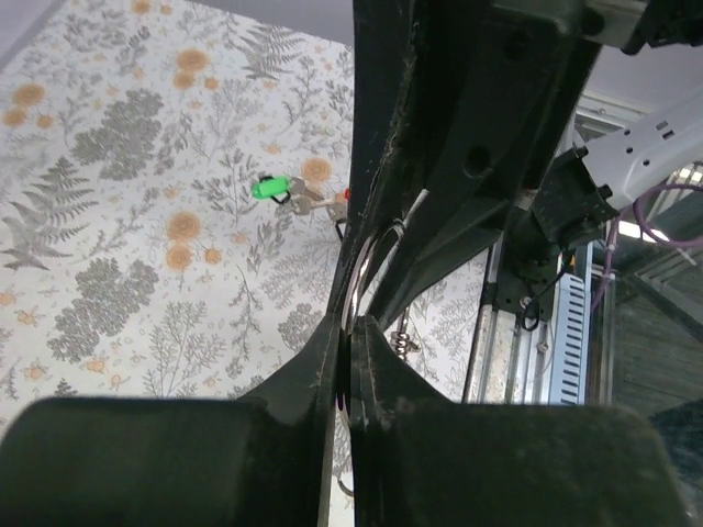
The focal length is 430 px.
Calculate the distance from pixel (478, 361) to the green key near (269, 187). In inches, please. ~12.9 inches.
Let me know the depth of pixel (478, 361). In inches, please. ~18.9 inches.
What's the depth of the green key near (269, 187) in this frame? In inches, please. ~21.2 inches.
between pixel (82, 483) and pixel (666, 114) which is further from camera Pixel (666, 114).
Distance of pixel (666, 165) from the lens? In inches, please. ~14.7 inches.
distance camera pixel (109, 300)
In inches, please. ~18.4 inches.
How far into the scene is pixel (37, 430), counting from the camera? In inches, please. ~1.3 inches.
